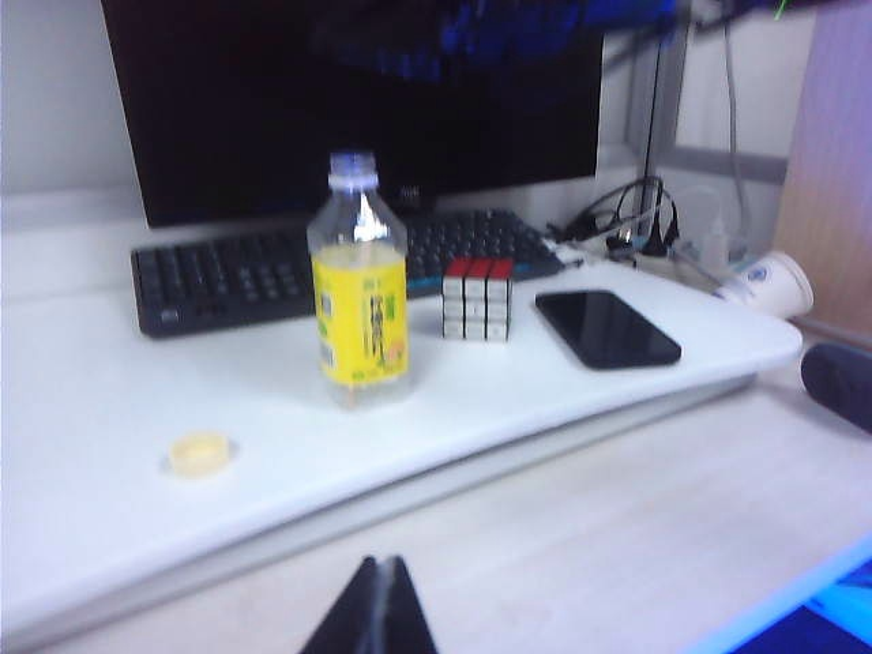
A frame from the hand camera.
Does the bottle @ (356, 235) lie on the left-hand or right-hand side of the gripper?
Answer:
Left.
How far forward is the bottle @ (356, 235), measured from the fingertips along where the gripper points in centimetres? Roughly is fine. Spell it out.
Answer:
Thirty centimetres.
